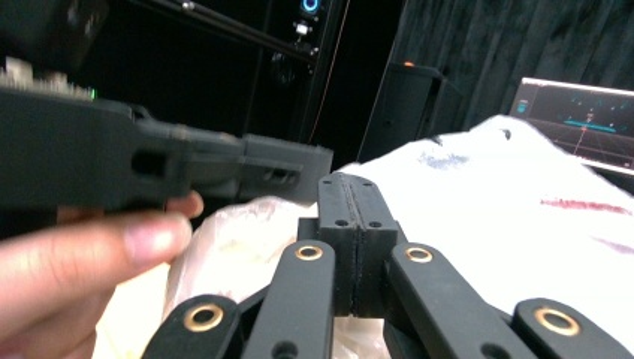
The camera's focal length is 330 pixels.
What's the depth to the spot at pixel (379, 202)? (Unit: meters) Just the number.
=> 0.113
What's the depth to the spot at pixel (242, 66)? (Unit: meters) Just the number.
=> 1.287
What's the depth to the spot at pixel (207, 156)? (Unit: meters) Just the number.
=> 0.093
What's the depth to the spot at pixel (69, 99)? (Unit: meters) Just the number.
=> 0.067
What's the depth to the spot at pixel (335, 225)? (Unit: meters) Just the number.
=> 0.097
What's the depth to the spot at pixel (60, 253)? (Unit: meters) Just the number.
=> 0.081
